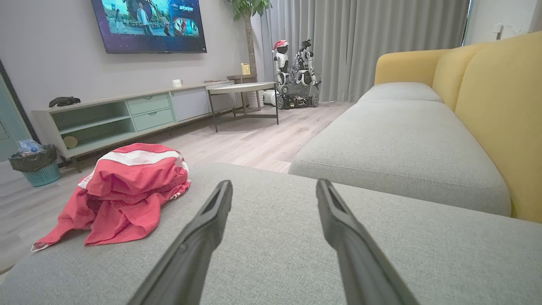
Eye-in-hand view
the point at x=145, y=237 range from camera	33.2 centimeters.
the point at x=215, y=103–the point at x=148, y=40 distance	92.9 centimeters.
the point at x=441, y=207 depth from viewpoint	35.2 centimeters.
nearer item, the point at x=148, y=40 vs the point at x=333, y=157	The point at x=333, y=157.
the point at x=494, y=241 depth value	26.0 centimeters.
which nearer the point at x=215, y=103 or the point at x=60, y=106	The point at x=60, y=106.
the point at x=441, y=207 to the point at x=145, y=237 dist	49.7 centimeters.
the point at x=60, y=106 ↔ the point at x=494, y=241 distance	224.1 centimeters.
